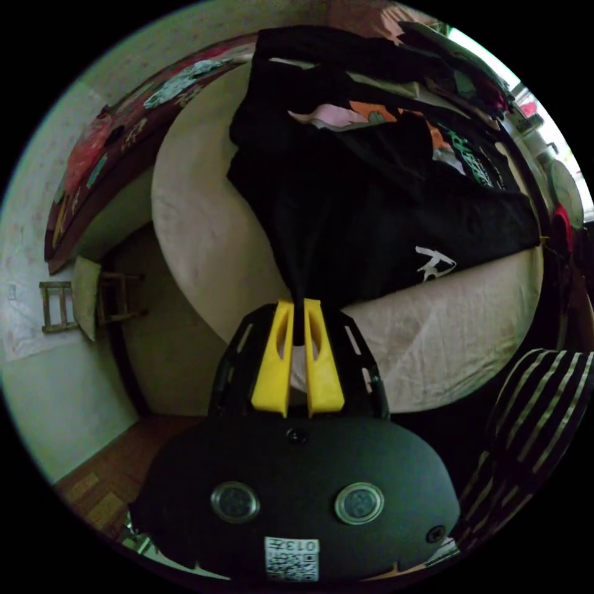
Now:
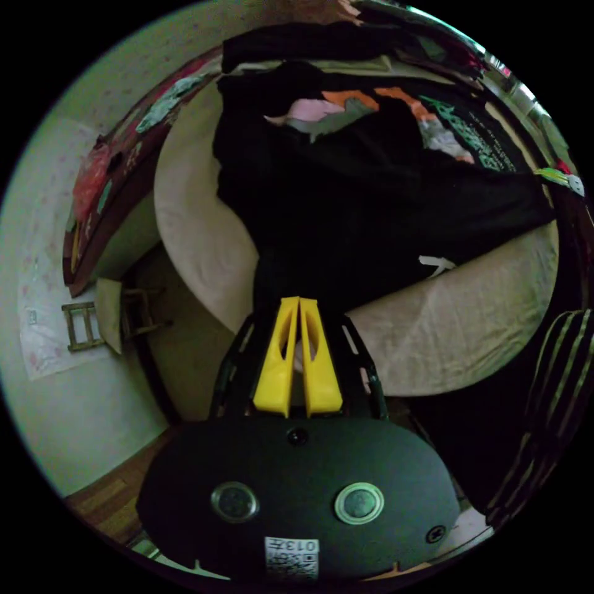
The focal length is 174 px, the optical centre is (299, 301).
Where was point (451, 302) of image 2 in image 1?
[439, 332]
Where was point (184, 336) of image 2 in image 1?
[158, 328]
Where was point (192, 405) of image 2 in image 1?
[162, 399]
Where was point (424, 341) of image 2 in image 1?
[412, 364]
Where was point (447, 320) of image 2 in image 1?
[433, 347]
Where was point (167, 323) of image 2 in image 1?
[143, 312]
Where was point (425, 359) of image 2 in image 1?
[410, 380]
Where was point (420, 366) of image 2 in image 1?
[405, 386]
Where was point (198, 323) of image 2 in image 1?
[174, 316]
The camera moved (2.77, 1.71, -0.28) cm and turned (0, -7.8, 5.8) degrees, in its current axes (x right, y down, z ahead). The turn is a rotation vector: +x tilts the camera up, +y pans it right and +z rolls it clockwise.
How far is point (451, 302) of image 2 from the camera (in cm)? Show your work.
Match in image 1: (439, 332)
Lens distortion: too large to triangulate
Depth ≈ 14.8 cm
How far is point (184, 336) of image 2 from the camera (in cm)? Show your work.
Match in image 1: (158, 328)
Lens distortion: too large to triangulate
Depth ≈ 109.3 cm
